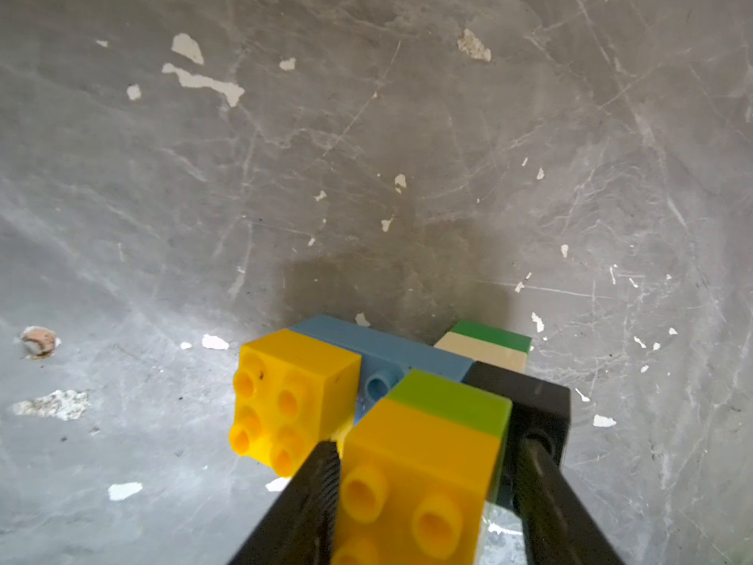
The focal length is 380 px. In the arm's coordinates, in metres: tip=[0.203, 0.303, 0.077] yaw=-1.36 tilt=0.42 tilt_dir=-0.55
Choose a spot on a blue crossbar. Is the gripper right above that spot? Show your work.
Blue crossbar: at (385, 355)
Where the gripper would land: (427, 460)
Error right in the image: about -0.005 m
Error up in the image: about 0.012 m
Image right, in the arm's axes = (cos(yaw), sin(yaw)) = (cos(-1.36), sin(-1.36)) = (0.209, -0.978)
Image up, in the arm's axes = (-sin(yaw), cos(yaw)) = (0.978, 0.209)
Move = error right * image right + error up * image up = -0.005 * (0.209, -0.978) + 0.012 * (0.978, 0.209) = (0.011, 0.007) m
Target = tip + move = (0.203, 0.303) + (0.011, 0.007) = (0.214, 0.310) m
Length of the move = sqrt(0.011^2 + 0.007^2) = 0.013 m
Lined up (within 0.02 m)? 0.013 < 0.02, so yes
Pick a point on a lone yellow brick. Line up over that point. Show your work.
Lone yellow brick: at (295, 391)
Where the gripper would land: (427, 460)
Error right in the image: about -0.032 m
Error up in the image: about 0.009 m
Image right, in the arm's axes = (cos(yaw), sin(yaw)) = (cos(-1.36), sin(-1.36)) = (0.209, -0.978)
Image up, in the arm's axes = (-sin(yaw), cos(yaw)) = (0.978, 0.209)
Move = error right * image right + error up * image up = -0.032 * (0.209, -0.978) + 0.009 * (0.978, 0.209) = (0.002, 0.033) m
Target = tip + move = (0.203, 0.303) + (0.002, 0.033) = (0.205, 0.336) m
Length of the move = sqrt(0.002^2 + 0.033^2) = 0.033 m
Already lined up (within 0.02 m)? 0.033 >= 0.02, so no
